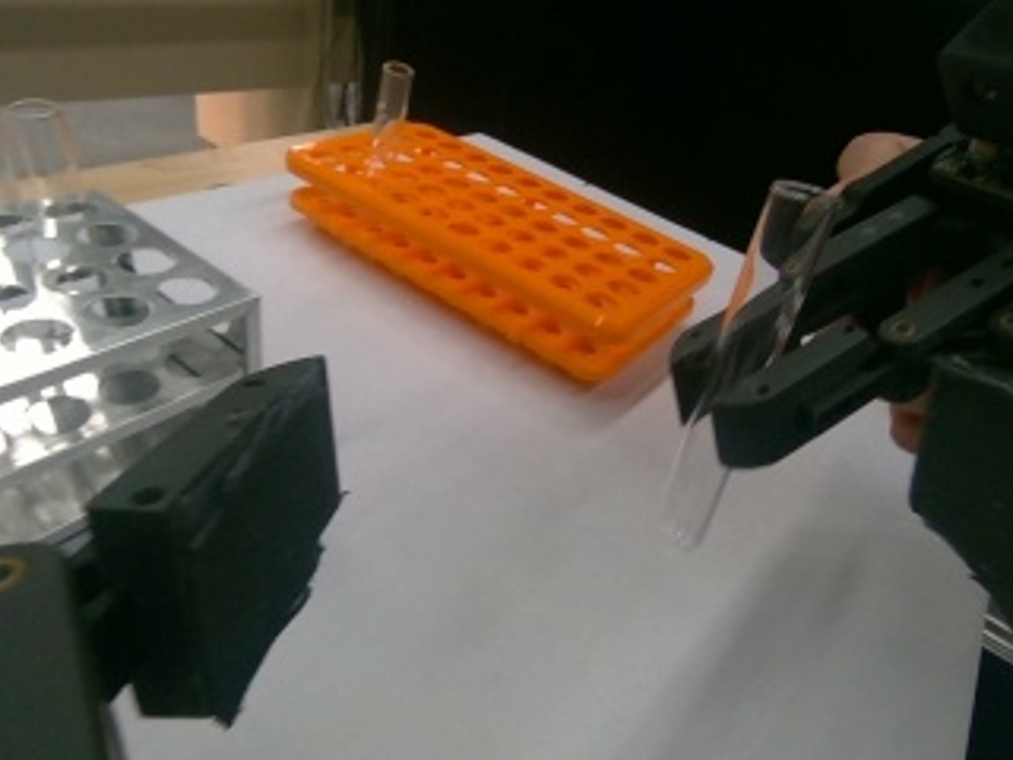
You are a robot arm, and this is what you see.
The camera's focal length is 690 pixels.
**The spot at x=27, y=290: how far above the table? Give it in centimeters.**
7.5

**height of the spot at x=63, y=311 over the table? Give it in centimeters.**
7.4

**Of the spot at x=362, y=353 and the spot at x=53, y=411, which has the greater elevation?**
spot at x=53, y=411

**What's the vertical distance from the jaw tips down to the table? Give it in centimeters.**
14.7

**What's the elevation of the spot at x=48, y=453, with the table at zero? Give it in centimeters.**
4.4

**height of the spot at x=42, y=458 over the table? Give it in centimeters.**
4.3

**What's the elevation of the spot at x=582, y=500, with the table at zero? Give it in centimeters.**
0.0

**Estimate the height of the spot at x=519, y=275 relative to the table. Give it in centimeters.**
4.7

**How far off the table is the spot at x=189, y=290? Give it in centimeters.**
7.3

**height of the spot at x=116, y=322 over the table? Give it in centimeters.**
7.3

